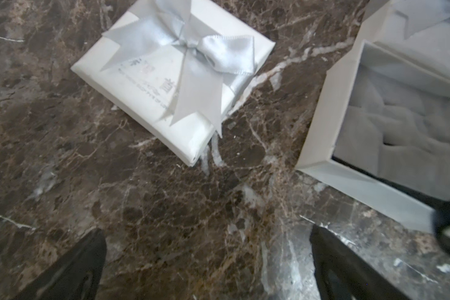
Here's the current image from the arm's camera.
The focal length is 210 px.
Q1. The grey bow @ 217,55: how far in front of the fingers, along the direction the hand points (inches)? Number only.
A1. 1.5

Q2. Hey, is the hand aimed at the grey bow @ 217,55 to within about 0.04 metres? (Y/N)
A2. N

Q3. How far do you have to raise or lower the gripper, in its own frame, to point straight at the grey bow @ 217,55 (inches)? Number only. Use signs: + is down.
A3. -2.8

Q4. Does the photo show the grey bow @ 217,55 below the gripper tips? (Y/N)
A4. N

